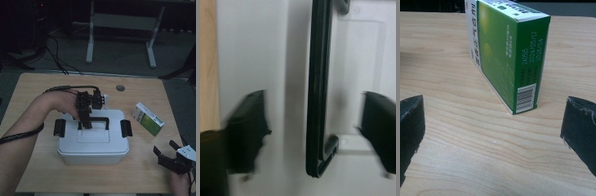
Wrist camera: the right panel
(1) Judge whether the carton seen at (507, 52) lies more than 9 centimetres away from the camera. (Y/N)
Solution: Y
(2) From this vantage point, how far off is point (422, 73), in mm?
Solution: roughly 238 millimetres
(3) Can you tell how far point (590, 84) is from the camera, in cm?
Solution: roughly 22.2 centimetres
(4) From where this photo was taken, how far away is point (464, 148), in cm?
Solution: roughly 14.6 centimetres
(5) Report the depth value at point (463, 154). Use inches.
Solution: roughly 5.5 inches
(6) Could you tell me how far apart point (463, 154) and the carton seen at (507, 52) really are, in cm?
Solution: roughly 9.1 centimetres
